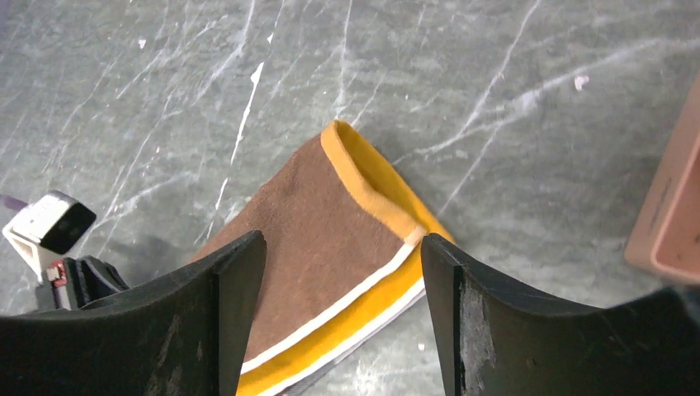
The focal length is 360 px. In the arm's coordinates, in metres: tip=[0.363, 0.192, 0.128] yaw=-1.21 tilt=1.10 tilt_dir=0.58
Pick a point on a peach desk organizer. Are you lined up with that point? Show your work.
Peach desk organizer: pixel (659, 231)
Where the gripper would land if lowered straight down: (401, 248)
Gap right in the image ≈ 0.133 m
Gap up in the image ≈ 0.007 m
Image right, in the arm's axes = (cos(yaw), sin(yaw)) = (cos(-1.21), sin(-1.21)) = (0.353, -0.936)
Image up, in the arm's axes = (-sin(yaw), cos(yaw)) = (0.936, 0.353)
Move = gap right × image right + gap up × image up = 0.133 × (0.353, -0.936) + 0.007 × (0.936, 0.353) = (0.054, -0.122) m
Goal = tip + move = (0.363, 0.192) + (0.054, -0.122) = (0.417, 0.070) m
Length of the move = √(0.054² + (-0.122)²) = 0.133 m
Lined up (within 0.02 m)? 0.133 ≥ 0.02, so no
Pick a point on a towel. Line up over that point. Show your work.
Towel: pixel (343, 220)
Where the gripper would land if lowered straight down: (401, 248)
Gap right in the image ≈ -0.040 m
Gap up in the image ≈ 0.021 m
Image right, in the arm's axes = (cos(yaw), sin(yaw)) = (cos(-1.21), sin(-1.21)) = (0.353, -0.936)
Image up, in the arm's axes = (-sin(yaw), cos(yaw)) = (0.936, 0.353)
Move = gap right × image right + gap up × image up = -0.040 × (0.353, -0.936) + 0.021 × (0.936, 0.353) = (0.006, 0.045) m
Goal = tip + move = (0.363, 0.192) + (0.006, 0.045) = (0.369, 0.237) m
Length of the move = √(0.006² + 0.045²) = 0.045 m
Lined up to begin with (within 0.02 m)? 0.045 ≥ 0.02, so no
